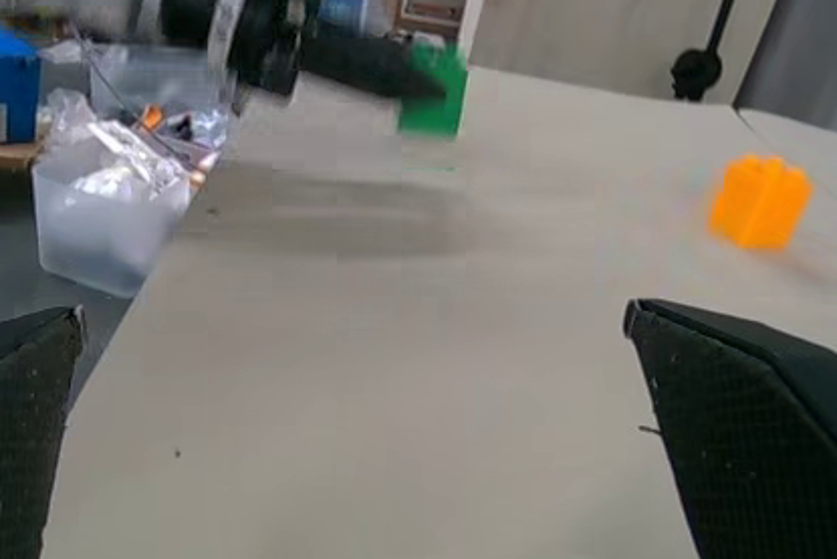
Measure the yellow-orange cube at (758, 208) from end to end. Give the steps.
Actual size ≈ 5.1 cm
Endpoints: (745, 248), (777, 158)
Apparent size = √((777 - 745)² + (248 - 158)²) = 96 px
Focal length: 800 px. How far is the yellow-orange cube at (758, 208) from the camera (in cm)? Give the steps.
Distance from the camera = focal length × actual size / apparent size = 800 × 5.1 / 96 = 42.5 cm
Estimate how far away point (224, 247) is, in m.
0.336
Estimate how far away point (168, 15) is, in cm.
37.6
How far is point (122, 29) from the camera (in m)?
0.378
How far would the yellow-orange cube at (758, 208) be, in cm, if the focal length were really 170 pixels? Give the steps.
Distance from the camera = focal length × actual size / apparent size = 170 × 5.1 / 96 = 9.0 cm
